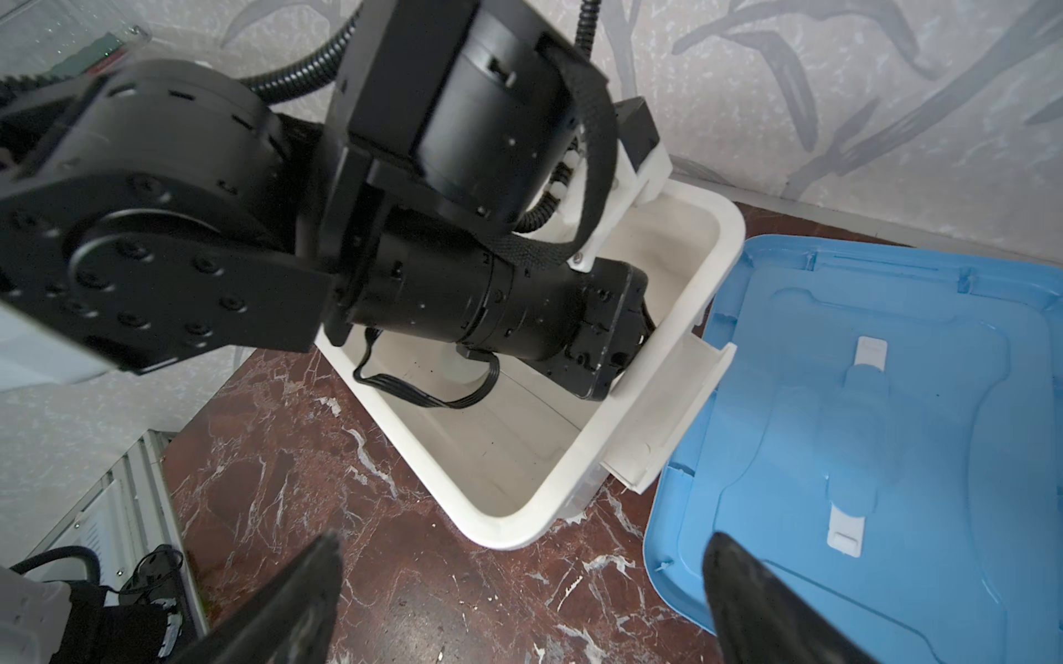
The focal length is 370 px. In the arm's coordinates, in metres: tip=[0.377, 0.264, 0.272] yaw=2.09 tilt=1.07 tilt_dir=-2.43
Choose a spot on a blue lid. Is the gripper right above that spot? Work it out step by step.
Blue lid: at (920, 448)
Going straight down, the gripper lands at: (622, 576)
Offset right in the image ≈ 0.227 m
Offset up in the image ≈ 0.071 m
Image right, in the arm's axes = (cos(yaw), sin(yaw)) = (cos(2.09), sin(2.09)) = (-0.496, 0.868)
Image up, in the arm's axes = (-sin(yaw), cos(yaw)) = (-0.868, -0.496)
Move = offset right × image right + offset up × image up = 0.227 × (-0.496, 0.868) + 0.071 × (-0.868, -0.496) = (-0.174, 0.162) m
New position = tip + move = (0.377, 0.264) + (-0.174, 0.162) = (0.203, 0.426) m
Distance to move = √((-0.174)² + 0.162²) = 0.238 m
Lined up (within 0.02 m)? 0.238 ≥ 0.02, so no
